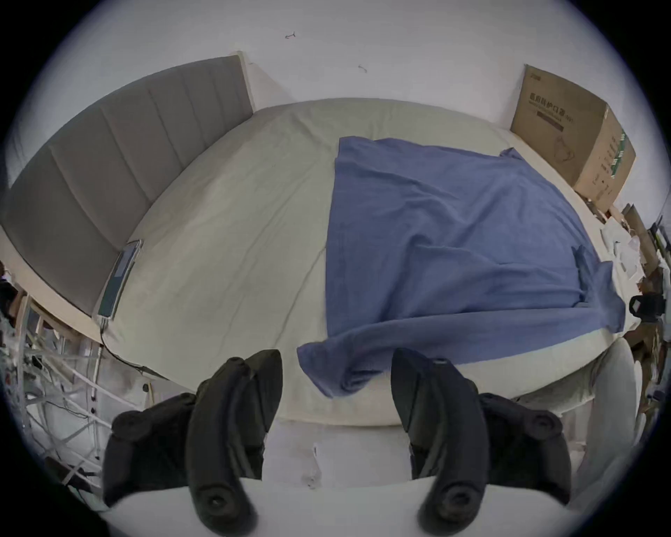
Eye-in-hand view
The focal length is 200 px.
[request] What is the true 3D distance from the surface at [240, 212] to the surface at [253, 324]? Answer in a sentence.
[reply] The actual distance between the surface at [240, 212] and the surface at [253, 324] is close to 7.0 in.
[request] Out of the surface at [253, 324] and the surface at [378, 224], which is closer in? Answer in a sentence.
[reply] Of the surface at [253, 324] and the surface at [378, 224], the shallower in depth is the surface at [253, 324].
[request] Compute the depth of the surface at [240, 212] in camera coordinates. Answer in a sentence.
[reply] The distance between the lens and the surface at [240, 212] is 10.6 in.
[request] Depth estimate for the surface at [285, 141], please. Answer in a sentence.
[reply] Relative to the camera, the surface at [285, 141] sits at a depth of 16.2 in.
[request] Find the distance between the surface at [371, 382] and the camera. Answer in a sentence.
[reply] The surface at [371, 382] sits 5.8 in from the camera.
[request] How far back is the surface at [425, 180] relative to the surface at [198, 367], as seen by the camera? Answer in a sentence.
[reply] The depth offset of the surface at [425, 180] relative to the surface at [198, 367] is 5.1 in.
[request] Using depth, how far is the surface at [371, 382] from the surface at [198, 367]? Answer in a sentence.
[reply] The surface at [371, 382] and the surface at [198, 367] sit about 6.6 in from each other.
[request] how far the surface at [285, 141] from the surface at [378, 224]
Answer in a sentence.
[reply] From the surface at [285, 141] to the surface at [378, 224] it is 14.1 in.
